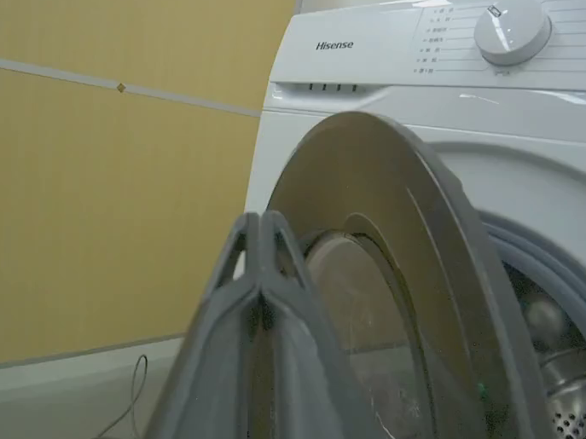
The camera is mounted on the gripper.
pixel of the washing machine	335,45
